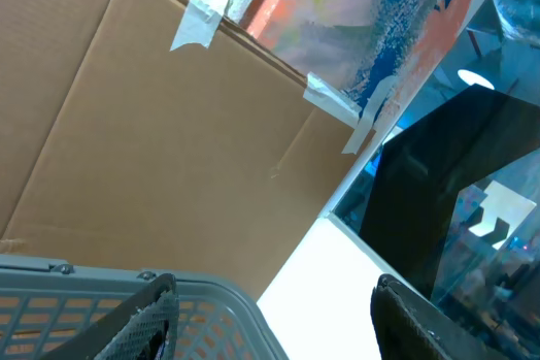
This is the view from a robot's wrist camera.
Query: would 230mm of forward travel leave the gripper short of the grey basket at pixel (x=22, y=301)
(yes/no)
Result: no
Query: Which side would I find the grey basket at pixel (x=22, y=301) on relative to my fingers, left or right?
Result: left
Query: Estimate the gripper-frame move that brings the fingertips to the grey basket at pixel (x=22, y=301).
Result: left by 256mm, down by 193mm, forward by 175mm
